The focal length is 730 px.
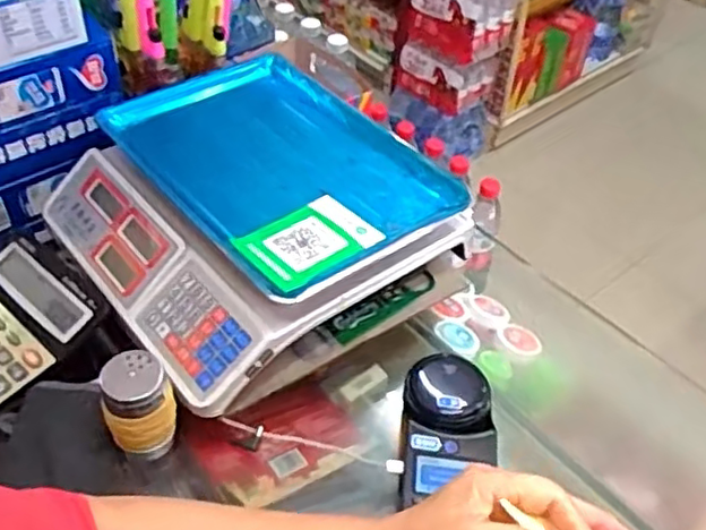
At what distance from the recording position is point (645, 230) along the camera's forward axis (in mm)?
2167

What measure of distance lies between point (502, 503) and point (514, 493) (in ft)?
0.03

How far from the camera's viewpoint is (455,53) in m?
2.11

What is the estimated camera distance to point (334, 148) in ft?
2.49

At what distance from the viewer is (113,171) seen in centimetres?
74.2

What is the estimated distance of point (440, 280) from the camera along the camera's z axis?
777mm

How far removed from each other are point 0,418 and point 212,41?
504 millimetres

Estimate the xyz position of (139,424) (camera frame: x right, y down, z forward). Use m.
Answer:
(-0.168, 0.125, 0.568)

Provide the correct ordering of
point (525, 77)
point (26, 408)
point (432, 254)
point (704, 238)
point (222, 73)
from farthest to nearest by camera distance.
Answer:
1. point (525, 77)
2. point (704, 238)
3. point (222, 73)
4. point (432, 254)
5. point (26, 408)

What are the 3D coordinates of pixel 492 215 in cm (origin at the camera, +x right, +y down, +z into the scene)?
(23.4, -8.3, 124.2)

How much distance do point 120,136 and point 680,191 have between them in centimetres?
185.1

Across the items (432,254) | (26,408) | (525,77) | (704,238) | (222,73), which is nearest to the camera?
(26,408)

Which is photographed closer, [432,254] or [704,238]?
[432,254]

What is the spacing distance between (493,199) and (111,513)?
90.3cm

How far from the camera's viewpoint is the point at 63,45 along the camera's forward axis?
2.348 feet

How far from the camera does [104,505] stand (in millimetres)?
444

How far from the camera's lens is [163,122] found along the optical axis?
773mm

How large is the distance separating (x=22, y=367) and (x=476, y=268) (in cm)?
84.2

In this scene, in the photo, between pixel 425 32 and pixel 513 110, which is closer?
pixel 425 32

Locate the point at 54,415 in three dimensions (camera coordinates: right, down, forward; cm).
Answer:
(-26.1, 13.1, 62.6)

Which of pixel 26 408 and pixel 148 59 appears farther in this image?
pixel 148 59

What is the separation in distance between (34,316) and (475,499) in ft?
1.52

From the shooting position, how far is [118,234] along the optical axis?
71.1cm
